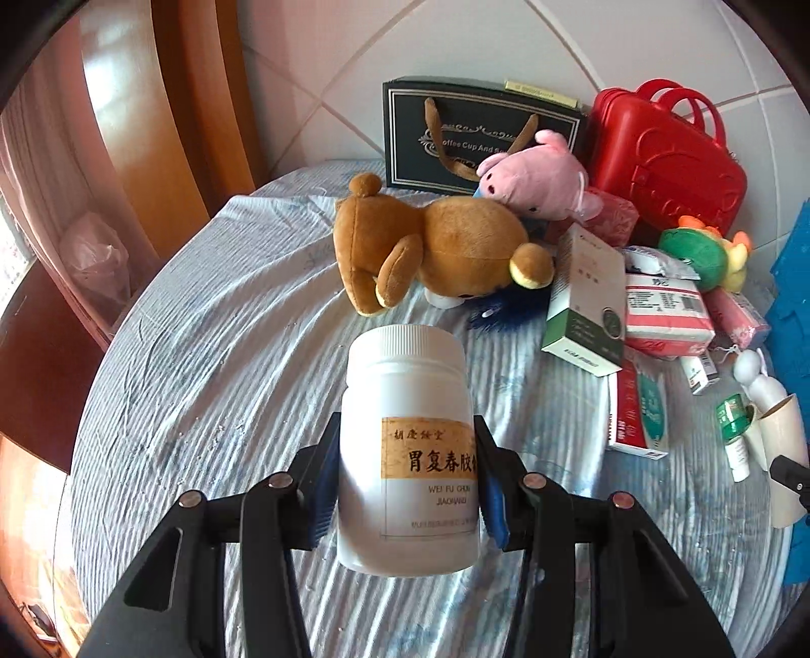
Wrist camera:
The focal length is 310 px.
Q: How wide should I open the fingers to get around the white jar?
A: My estimate is 0.043 m.
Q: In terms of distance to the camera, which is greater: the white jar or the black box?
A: The more distant is the black box.
